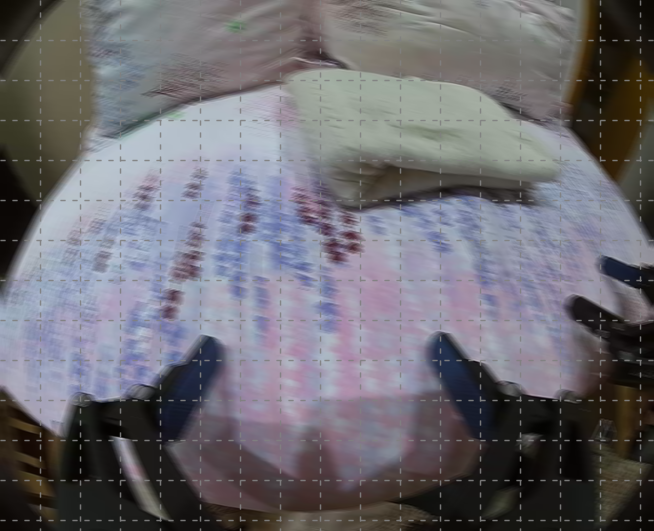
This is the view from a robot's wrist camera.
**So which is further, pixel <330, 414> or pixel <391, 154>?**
pixel <391, 154>

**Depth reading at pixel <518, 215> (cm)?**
16.7

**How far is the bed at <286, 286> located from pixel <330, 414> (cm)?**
6.9

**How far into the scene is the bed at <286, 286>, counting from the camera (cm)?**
13.3

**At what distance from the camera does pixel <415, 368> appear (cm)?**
10.6

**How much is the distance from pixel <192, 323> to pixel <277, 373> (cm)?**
5.5

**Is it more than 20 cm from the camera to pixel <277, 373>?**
No.

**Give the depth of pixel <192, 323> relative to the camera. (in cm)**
12.0

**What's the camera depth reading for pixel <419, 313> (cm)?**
12.2

